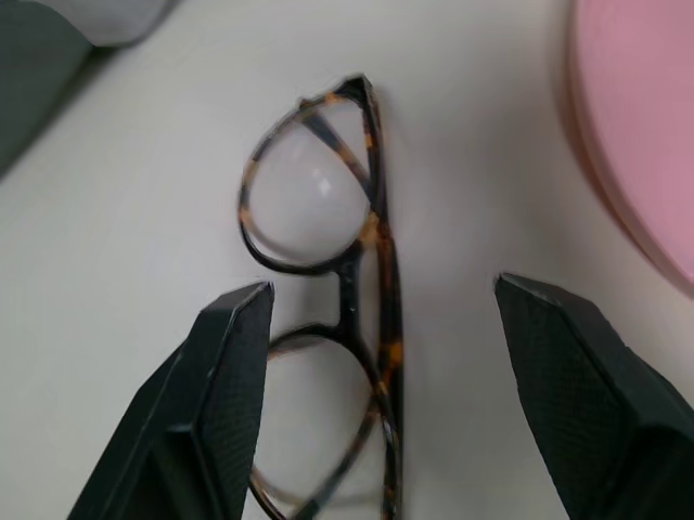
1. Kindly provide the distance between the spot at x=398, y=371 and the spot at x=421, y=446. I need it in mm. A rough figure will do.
Approx. 21 mm
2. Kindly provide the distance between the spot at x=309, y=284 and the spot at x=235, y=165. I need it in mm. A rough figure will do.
Approx. 45 mm
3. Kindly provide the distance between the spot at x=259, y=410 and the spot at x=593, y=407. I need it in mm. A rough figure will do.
Approx. 60 mm
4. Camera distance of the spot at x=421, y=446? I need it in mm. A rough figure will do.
Approx. 117 mm
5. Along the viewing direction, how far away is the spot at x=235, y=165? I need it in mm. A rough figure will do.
Approx. 135 mm
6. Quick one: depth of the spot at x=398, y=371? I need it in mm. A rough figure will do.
Approx. 122 mm
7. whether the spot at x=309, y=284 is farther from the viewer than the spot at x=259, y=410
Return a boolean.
True
